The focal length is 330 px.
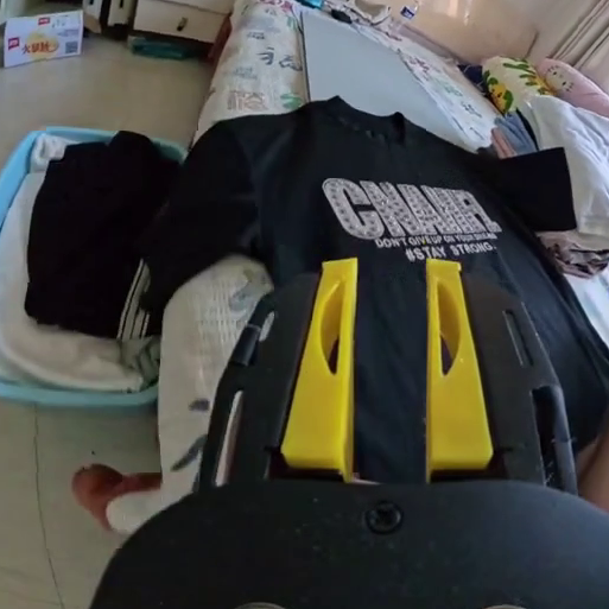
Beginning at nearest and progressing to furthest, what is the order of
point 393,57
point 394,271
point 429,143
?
point 394,271 < point 429,143 < point 393,57

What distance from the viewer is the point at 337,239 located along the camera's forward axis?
0.374 metres

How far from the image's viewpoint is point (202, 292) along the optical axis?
1.037ft

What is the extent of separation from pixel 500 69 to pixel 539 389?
206.3cm

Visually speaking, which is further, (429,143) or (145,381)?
(429,143)

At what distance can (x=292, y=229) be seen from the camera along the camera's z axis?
36.3cm

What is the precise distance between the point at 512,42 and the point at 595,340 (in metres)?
2.490

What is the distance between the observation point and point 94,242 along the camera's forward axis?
499 millimetres

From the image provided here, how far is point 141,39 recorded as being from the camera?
121.3 cm

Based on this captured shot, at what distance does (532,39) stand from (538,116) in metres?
2.097

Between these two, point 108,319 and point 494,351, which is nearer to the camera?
point 494,351

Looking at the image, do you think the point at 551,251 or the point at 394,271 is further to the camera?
the point at 551,251

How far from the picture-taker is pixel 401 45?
1.264 metres

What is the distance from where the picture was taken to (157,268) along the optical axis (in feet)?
1.135

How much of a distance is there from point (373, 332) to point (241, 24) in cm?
99.1

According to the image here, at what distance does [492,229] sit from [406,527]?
1.926ft

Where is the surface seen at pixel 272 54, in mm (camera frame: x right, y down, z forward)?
(-112, -589, 668)

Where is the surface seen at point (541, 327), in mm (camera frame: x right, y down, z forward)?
(351, 45, 416)

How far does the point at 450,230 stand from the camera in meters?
0.463

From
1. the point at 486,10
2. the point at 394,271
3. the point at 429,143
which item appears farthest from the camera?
the point at 486,10

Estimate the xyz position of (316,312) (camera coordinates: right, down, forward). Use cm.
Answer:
(0.3, 0.2, 9.8)

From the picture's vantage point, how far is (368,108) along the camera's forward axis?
62.3 centimetres

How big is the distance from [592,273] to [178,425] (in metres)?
0.942
